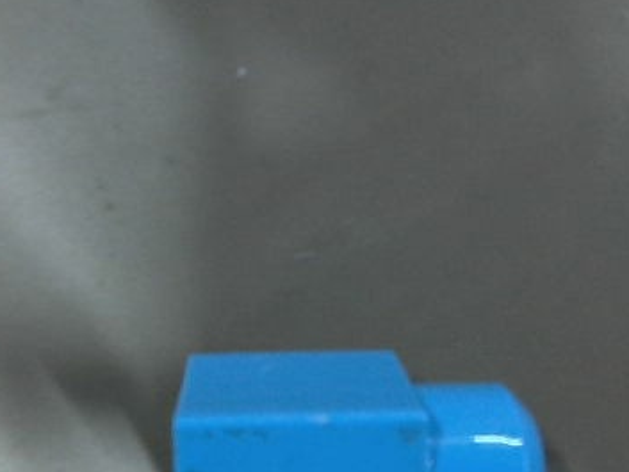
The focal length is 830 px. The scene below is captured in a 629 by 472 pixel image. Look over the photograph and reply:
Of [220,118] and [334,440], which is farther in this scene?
[220,118]

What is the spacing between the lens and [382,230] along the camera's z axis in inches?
6.42

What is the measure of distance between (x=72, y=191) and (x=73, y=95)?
0.018 meters

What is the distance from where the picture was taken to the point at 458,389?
0.140 metres

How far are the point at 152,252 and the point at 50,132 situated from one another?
0.030 meters

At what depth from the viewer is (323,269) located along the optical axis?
16.4 centimetres

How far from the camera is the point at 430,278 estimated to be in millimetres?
165

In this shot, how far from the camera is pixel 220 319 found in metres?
0.165

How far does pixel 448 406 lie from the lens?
133 millimetres

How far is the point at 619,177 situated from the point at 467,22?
0.140ft

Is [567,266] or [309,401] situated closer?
[309,401]

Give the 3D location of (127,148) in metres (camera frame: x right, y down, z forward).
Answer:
(-0.036, -0.017, 0.158)

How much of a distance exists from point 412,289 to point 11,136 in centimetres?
8.3

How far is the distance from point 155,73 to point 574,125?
81 millimetres

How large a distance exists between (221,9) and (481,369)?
0.088 m

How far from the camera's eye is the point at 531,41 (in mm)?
158

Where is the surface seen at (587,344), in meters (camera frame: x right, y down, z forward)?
(0.055, 0.022, 0.169)

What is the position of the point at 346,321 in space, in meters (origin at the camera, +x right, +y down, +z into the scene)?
(0.006, 0.017, 0.166)

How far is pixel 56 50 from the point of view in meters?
0.154

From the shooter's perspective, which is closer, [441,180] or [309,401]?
[309,401]

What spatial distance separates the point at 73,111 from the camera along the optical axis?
15.6 cm
